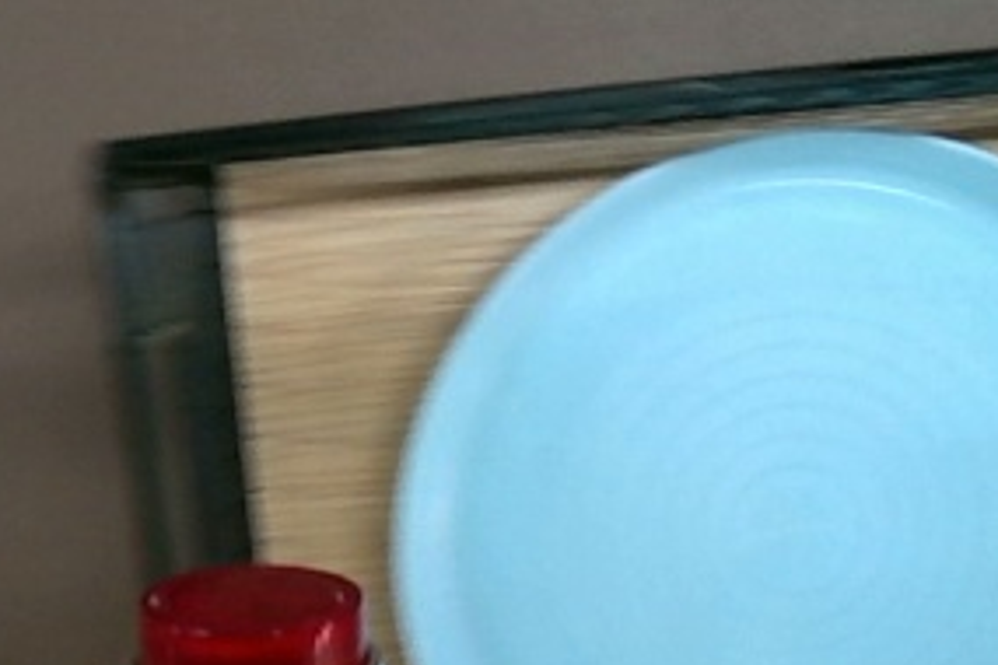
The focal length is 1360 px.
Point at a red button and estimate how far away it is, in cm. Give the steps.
Position in the image: (229, 631)
Edge pixels: (141, 635), (362, 635)
Size in pixels = 362 - 141 = 221 px
Real size ~ 2.2 cm
Distance from the camera = focal length * real size / size in pixels = 1360 * 2.2 / 221 = 13.5 cm
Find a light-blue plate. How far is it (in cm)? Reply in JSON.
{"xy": [821, 498], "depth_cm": 31.5}
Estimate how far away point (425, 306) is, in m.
0.310
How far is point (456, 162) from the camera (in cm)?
30.5
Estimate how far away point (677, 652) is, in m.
0.321
